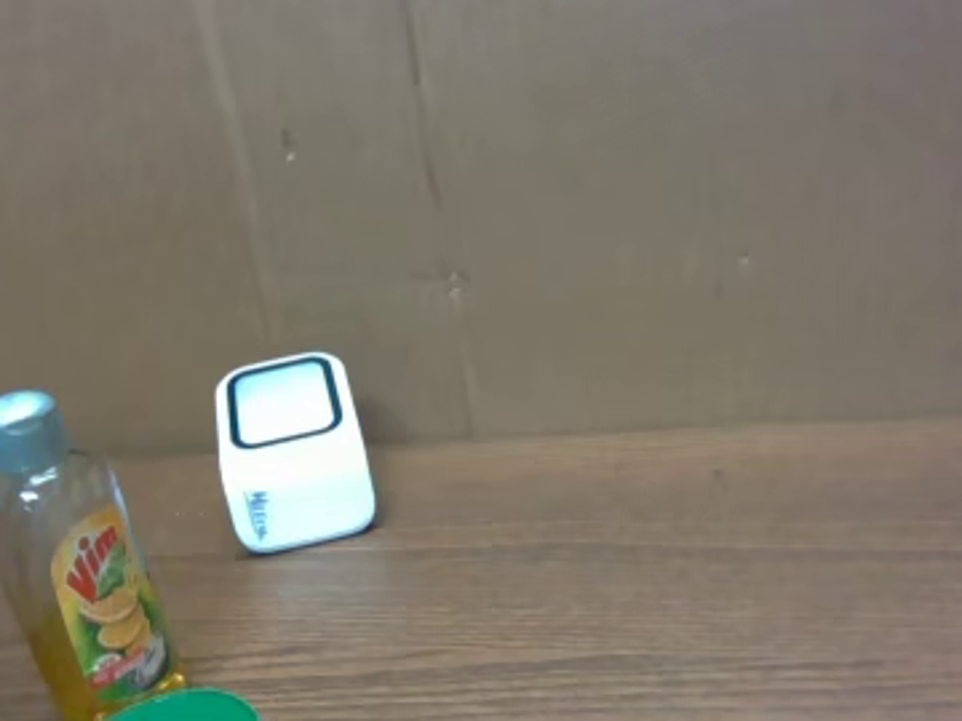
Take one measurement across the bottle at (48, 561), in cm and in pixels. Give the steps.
Physical size ≈ 5.8 cm
Opposite edges: (0, 579), (128, 533)
Size in pixels = √((128 − 0)² + (579 − 533)²) = 136 px
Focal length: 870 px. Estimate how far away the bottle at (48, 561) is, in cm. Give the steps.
Depth = focal length × physical size ÷ size in pixels = 870 × 5.8 ÷ 136 = 37.1 cm
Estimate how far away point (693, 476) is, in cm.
53.8
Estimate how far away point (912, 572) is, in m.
0.414
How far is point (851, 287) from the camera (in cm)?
53.2
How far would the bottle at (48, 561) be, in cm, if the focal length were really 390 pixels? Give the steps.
Depth = focal length × physical size ÷ size in pixels = 390 × 5.8 ÷ 136 = 16.6 cm
